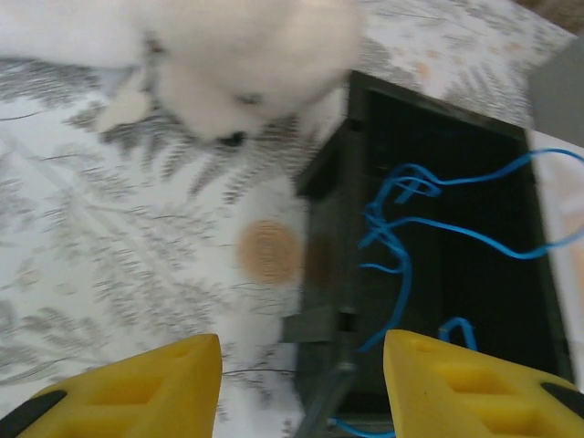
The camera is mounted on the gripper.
The point at column 329, row 341 is at a depth of 0.13 metres.
The camera is separated from the point at column 510, row 53 by 0.38 metres.
Along the camera's viewing axis, the point at column 130, row 84 is 0.19 metres out.
The range from the camera to the point at column 494, row 232 is 0.21 metres.
